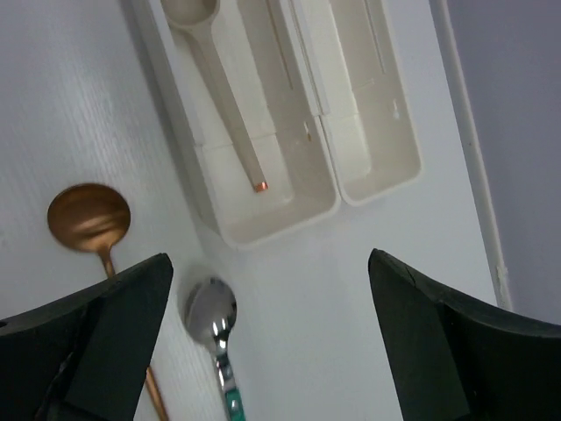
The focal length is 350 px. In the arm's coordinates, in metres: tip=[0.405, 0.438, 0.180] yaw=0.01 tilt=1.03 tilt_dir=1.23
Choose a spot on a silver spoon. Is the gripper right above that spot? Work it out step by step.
Silver spoon: pixel (211, 303)
Spot straight below the gripper: (193, 248)
Gap right in the picture ≈ 0.010 m
Gap up in the picture ≈ -0.040 m
Picture right, in the arm's axes = (cos(yaw), sin(yaw)) = (cos(0.01), sin(0.01)) = (1.000, 0.010)
Picture up, in the arm's axes = (-sin(yaw), cos(yaw)) = (-0.010, 1.000)
Move = gap right · picture right + gap up · picture up = 0.010 · (1.000, 0.010) + (-0.040) · (-0.010, 1.000) = (0.010, -0.040) m
Goal = tip + move = (0.405, 0.438) + (0.010, -0.040) = (0.415, 0.398) m
Length of the move = √(0.010² + (-0.040)²) = 0.041 m
Lined up (within 0.02 m)? 0.041 ≥ 0.02, so no
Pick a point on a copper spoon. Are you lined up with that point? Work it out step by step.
Copper spoon: pixel (88, 215)
Spot straight below the gripper: (193, 248)
Gap right in the picture ≈ -0.070 m
Gap up in the picture ≈ 0.023 m
Picture right, in the arm's axes = (cos(yaw), sin(yaw)) = (cos(0.01), sin(0.01)) = (1.000, 0.010)
Picture up, in the arm's axes = (-sin(yaw), cos(yaw)) = (-0.010, 1.000)
Move = gap right · picture right + gap up · picture up = -0.070 · (1.000, 0.010) + 0.023 · (-0.010, 1.000) = (-0.070, 0.022) m
Goal = tip + move = (0.405, 0.438) + (-0.070, 0.022) = (0.335, 0.460) m
Length of the move = √((-0.070)² + 0.022²) = 0.073 m
Lined up (within 0.02 m)? 0.073 ≥ 0.02, so no
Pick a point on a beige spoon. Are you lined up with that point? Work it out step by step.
Beige spoon: pixel (191, 17)
Spot straight below the gripper: (193, 248)
Gap right in the picture ≈ -0.006 m
Gap up in the picture ≈ 0.173 m
Picture right, in the arm's axes = (cos(yaw), sin(yaw)) = (cos(0.01), sin(0.01)) = (1.000, 0.010)
Picture up, in the arm's axes = (-sin(yaw), cos(yaw)) = (-0.010, 1.000)
Move = gap right · picture right + gap up · picture up = -0.006 · (1.000, 0.010) + 0.173 · (-0.010, 1.000) = (-0.008, 0.173) m
Goal = tip + move = (0.405, 0.438) + (-0.008, 0.173) = (0.397, 0.611) m
Length of the move = √((-0.008)² + 0.173²) = 0.173 m
Lined up (within 0.02 m)? 0.173 ≥ 0.02, so no
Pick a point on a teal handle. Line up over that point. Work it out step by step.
Teal handle: pixel (234, 405)
Spot straight below the gripper: (193, 248)
Gap right in the picture ≈ 0.034 m
Gap up in the picture ≈ -0.127 m
Picture right, in the arm's axes = (cos(yaw), sin(yaw)) = (cos(0.01), sin(0.01)) = (1.000, 0.010)
Picture up, in the arm's axes = (-sin(yaw), cos(yaw)) = (-0.010, 1.000)
Move = gap right · picture right + gap up · picture up = 0.034 · (1.000, 0.010) + (-0.127) · (-0.010, 1.000) = (0.035, -0.127) m
Goal = tip + move = (0.405, 0.438) + (0.035, -0.127) = (0.440, 0.311) m
Length of the move = √(0.035² + (-0.127)²) = 0.132 m
Already lined up (within 0.02 m)? 0.132 ≥ 0.02, so no
